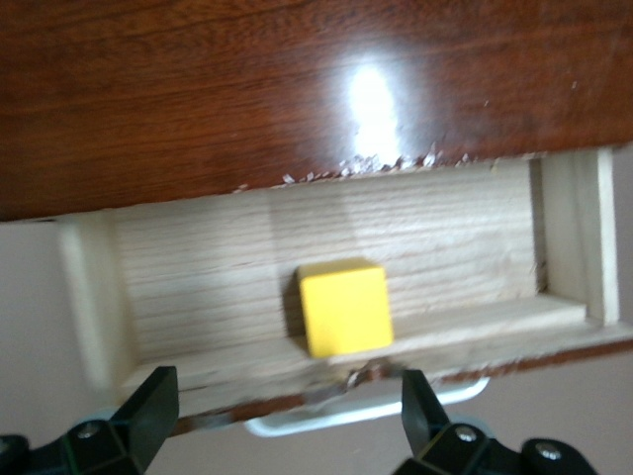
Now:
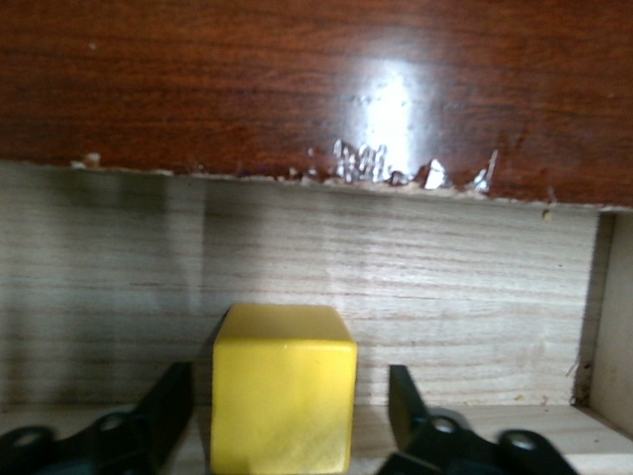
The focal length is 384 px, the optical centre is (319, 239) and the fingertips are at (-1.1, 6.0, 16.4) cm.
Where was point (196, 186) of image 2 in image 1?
[261, 195]
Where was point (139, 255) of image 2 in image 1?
[234, 246]
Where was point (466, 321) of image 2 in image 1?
[453, 249]
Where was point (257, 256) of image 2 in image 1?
[308, 232]
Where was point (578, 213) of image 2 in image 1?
[514, 163]
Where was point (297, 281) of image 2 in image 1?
[336, 244]
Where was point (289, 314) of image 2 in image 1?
[337, 263]
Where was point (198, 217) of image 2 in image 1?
[266, 214]
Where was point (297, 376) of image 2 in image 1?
[352, 292]
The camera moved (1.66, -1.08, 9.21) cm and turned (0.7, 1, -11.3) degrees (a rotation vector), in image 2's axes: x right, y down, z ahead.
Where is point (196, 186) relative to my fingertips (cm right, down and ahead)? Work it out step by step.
Same point in image 1: (261, 195)
Lens distortion: small
With the camera's turn undone = (261, 195) rotated by (-0.7, -1, 11.3) degrees = (264, 188)
Parallax in x = 264 - 196 = 68 px
Pixels from centre = 264 - 319 = -55 px
Depth = (focal length * move right - pixels from centre * move ahead) / parallax = (384 * 1.66 - (-55) * 9.21) / 68 = (637.44 - (-506.55)) / 68 = 1143.99 / 68 = 16.8 cm
Right of the camera = (x - centre x) * depth / focal length = (196 - 319) * 16.8 / 384 = -5.4 cm
Down from the camera = (y - centre y) * depth / focal length = (186 - 239) * 16.8 / 384 = -2.3 cm
From the fingertips = (right, down, depth) - fingertips = (-5.4, -2.3, 16.8) - (-1.1, 6.0, 16.4) = (-4.3, -8.3, 0.4) cm
Would the fingertips close on that exact spot? no
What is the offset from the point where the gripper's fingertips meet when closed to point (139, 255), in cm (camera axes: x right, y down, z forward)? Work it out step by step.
Same point in image 1: (234, 246)
Lens distortion: small
With the camera's turn undone = (234, 246) rotated by (-0.7, -1, 11.3) degrees = (227, 233)
Parallax in x = 227 - 139 = 88 px
Pixels from centre = 227 - 319 = -92 px
Depth = (focal length * move right - pixels from centre * move ahead) / parallax = (384 * 1.66 - (-92) * 9.21) / 88 = (637.44 - (-847.32)) / 88 = 1484.76 / 88 = 16.9 cm
Right of the camera = (x - centre x) * depth / focal length = (139 - 319) * 16.9 / 384 = -7.9 cm
Down from the camera = (y - centre y) * depth / focal length = (255 - 239) * 16.9 / 384 = 0.7 cm
From the fingertips = (right, down, depth) - fingertips = (-7.9, 0.7, 16.9) - (-1.1, 6.0, 16.4) = (-6.8, -5.3, 0.5) cm
Would the fingertips close on that exact spot? no
